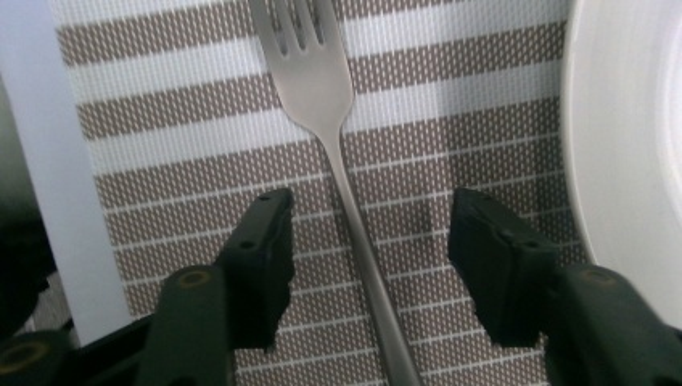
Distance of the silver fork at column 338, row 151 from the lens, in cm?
about 11.0 cm
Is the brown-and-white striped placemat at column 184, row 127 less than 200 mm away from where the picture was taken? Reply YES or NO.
YES
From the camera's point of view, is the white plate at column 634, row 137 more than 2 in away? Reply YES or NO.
YES
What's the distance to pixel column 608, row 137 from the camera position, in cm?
about 8.3 cm
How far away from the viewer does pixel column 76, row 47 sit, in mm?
about 105 mm
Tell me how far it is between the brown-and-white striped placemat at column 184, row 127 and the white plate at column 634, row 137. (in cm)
about 12.6 cm
